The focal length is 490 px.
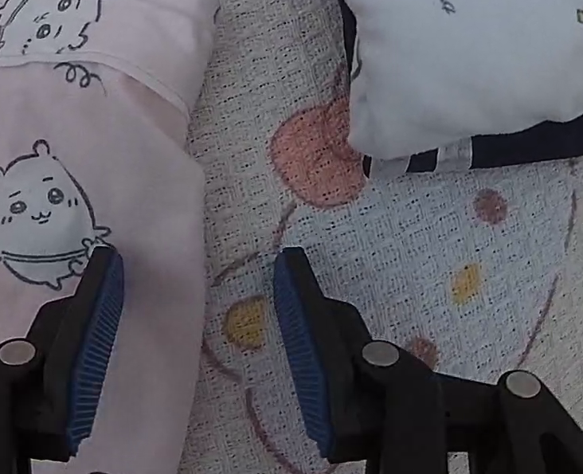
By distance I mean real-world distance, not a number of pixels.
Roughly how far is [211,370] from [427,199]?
0.083 metres

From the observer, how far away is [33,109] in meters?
0.118

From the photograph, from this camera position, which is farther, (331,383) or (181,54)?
(181,54)

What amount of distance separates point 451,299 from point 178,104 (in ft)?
0.336

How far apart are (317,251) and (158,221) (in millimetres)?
48

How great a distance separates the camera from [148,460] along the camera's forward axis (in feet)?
0.416

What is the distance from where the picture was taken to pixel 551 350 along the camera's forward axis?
6.24 inches

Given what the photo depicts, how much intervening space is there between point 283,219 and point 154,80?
0.055 metres

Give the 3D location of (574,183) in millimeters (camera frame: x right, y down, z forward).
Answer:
(104, -14, 156)

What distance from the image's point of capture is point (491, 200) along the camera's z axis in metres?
0.152

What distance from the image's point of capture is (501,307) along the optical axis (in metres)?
0.154

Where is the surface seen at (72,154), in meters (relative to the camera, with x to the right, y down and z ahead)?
(-0.058, -0.021, 0.119)

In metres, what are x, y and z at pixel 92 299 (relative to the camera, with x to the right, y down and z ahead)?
(-0.039, 0.013, 0.092)

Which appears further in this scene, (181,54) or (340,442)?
(181,54)

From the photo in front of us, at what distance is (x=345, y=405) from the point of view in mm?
85

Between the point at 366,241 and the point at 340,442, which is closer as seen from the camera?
the point at 340,442

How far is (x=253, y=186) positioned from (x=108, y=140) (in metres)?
0.044

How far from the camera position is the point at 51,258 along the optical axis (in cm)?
11.9

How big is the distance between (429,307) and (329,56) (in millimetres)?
84

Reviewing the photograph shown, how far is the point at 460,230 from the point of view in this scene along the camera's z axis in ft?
0.497

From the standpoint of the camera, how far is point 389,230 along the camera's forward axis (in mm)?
149
